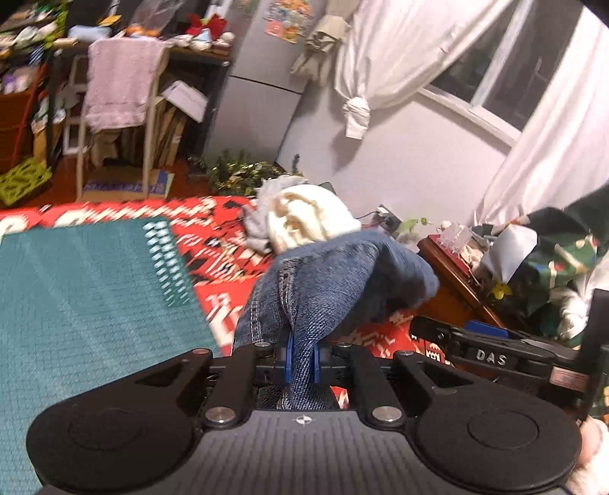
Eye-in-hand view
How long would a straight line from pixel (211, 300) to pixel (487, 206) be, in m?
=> 0.983 m
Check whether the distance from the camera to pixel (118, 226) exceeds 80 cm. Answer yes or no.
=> No
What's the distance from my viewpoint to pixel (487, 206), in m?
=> 0.876 m
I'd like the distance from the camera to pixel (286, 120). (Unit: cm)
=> 164.0 cm
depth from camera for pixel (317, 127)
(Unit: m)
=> 1.614 m
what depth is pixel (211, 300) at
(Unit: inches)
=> 13.6 in
